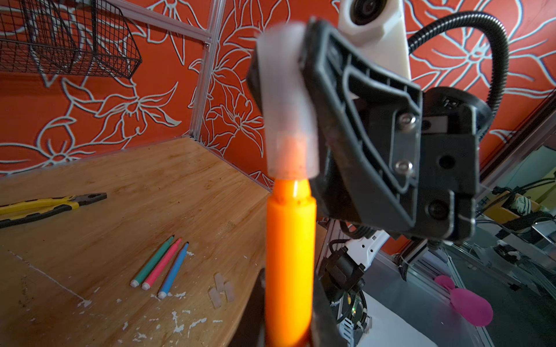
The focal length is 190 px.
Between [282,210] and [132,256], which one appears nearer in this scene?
[282,210]

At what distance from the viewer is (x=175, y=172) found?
26.26 inches

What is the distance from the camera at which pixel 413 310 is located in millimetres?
590

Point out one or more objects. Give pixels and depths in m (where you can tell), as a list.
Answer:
- orange pen (290,255): 0.057 m
- green pen (154,259): 0.414 m
- cap (285,104)
- table (120,185): 0.540 m
- walls (157,60): 0.639 m

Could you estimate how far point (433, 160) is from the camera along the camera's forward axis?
3.62 inches

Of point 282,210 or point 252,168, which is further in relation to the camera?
point 252,168

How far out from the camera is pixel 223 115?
2.844 feet

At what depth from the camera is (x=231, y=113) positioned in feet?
2.781

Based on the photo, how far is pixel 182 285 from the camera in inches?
15.99

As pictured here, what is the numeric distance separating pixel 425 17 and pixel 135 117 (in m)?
0.932

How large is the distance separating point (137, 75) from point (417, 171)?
30.96 inches

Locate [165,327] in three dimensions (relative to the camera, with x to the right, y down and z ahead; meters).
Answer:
(-0.208, 0.267, 0.345)

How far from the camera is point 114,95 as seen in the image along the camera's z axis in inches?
22.87

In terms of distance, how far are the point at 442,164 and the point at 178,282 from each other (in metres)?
0.488

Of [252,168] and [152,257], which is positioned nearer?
[152,257]

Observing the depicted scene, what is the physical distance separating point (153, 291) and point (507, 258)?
1520 mm

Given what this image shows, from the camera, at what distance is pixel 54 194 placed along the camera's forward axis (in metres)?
0.452

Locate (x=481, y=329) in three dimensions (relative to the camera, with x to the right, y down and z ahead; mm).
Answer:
(646, 497, 632)
